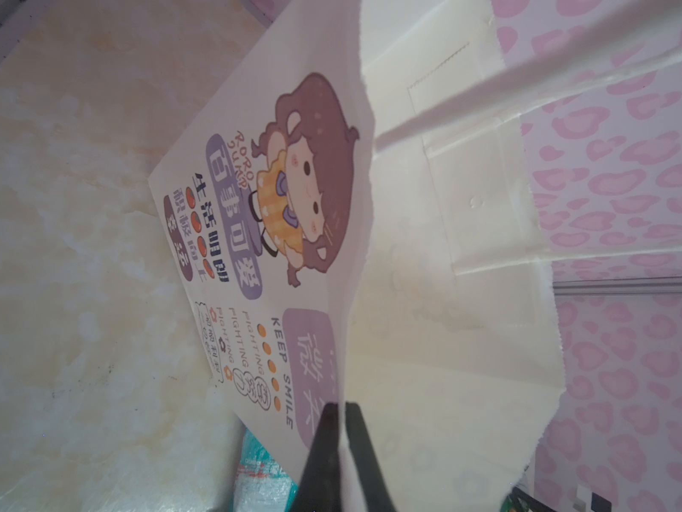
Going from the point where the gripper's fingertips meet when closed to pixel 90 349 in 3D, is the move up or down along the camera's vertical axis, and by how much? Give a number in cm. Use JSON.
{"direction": "down", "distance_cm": 2.6}

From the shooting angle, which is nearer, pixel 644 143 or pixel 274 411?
pixel 274 411

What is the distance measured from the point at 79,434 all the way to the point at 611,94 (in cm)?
69.6

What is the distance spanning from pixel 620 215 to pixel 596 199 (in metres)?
0.067

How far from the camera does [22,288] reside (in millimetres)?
230

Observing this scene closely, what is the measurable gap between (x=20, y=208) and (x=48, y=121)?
0.076m

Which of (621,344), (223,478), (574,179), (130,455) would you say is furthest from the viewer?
(621,344)

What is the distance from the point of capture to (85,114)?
0.265 metres

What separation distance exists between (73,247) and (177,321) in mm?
106

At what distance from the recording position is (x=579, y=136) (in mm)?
449

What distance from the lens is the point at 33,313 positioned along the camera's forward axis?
0.760 feet

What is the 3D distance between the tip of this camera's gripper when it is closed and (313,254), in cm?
5.2

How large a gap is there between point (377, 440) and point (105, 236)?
0.936ft

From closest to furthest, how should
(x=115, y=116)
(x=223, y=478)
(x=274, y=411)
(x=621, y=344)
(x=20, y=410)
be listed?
1. (x=274, y=411)
2. (x=20, y=410)
3. (x=115, y=116)
4. (x=223, y=478)
5. (x=621, y=344)

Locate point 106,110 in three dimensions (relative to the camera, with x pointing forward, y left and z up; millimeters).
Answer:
(276, 227, 132)

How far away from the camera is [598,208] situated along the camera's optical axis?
567mm

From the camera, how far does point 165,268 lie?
291 mm

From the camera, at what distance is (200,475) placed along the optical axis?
11.40 inches

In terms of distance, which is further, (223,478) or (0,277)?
(223,478)

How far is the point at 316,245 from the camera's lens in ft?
0.309

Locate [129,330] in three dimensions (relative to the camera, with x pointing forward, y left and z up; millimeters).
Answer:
(268, 199, -65)

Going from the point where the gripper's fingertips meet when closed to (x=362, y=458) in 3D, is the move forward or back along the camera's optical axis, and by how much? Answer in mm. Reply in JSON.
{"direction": "back", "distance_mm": 25}

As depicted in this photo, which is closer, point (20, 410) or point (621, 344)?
point (20, 410)

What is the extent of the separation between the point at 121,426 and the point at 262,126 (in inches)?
11.60

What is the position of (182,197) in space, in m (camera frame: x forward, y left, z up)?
(0.189, 0.105, 0.036)

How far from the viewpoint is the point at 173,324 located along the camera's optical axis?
0.950ft

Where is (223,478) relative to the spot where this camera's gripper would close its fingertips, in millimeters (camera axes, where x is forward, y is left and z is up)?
(208, 124, -170)
